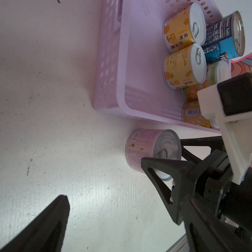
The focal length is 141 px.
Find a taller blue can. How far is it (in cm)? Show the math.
Location: (221, 39)
Edge pixels: (205, 40), (244, 32)
Size in pixels = sqrt((244 - 205)^2 + (40 - 32)^2) = 40 px
Physical size ≈ 8.7 cm
Depth = focal length * physical size / size in pixels = 141 * 8.7 / 40 = 30.7 cm
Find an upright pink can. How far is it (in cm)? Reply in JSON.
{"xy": [142, 148], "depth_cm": 21.5}
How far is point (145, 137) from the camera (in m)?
0.222
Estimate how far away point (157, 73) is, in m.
0.301
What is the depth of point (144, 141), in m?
0.218
